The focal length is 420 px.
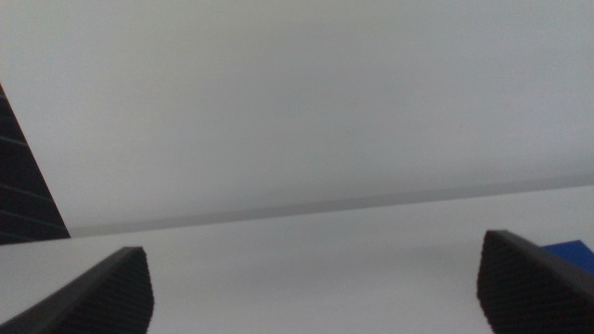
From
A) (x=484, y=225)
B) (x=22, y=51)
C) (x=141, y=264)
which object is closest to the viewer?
(x=141, y=264)

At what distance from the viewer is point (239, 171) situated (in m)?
0.663

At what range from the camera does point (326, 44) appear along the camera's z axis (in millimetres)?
567

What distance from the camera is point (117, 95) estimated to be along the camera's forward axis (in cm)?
56.3

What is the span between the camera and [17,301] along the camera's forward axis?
533 millimetres

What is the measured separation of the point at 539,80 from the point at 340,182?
347mm

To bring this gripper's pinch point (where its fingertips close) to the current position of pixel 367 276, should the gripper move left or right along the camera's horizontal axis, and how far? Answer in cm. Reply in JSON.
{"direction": "right", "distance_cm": 9.1}

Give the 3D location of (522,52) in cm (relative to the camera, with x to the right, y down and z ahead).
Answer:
(33.1, -16.9, 62.0)

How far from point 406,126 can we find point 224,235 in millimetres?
330

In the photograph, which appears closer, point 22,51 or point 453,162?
point 22,51

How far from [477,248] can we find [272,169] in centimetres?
32.5

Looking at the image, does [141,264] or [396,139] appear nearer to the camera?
[141,264]

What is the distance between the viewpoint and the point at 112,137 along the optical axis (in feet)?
1.960

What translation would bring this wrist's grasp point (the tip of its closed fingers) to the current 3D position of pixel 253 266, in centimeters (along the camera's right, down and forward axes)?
(-6.3, 10.7, 46.2)

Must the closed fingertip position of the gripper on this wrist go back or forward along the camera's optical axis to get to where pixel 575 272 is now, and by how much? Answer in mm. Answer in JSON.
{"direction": "back", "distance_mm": 29}

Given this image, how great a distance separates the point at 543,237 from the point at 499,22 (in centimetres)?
31.9

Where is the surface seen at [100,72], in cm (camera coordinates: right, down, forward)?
(-25.1, -12.1, 54.3)

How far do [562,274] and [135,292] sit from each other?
10.1 cm

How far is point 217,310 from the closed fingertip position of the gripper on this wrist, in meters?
0.444

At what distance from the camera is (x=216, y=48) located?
54.8 centimetres

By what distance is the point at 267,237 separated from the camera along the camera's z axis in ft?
2.053

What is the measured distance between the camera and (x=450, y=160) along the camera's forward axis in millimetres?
720

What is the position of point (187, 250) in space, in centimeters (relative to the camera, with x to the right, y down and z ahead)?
(-15.8, 12.1, 60.7)

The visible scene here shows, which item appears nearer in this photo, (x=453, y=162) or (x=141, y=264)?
(x=141, y=264)

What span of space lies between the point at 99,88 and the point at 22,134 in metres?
0.134

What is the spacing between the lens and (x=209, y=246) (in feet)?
2.017

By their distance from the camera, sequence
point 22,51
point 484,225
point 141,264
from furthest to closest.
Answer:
point 484,225 → point 22,51 → point 141,264
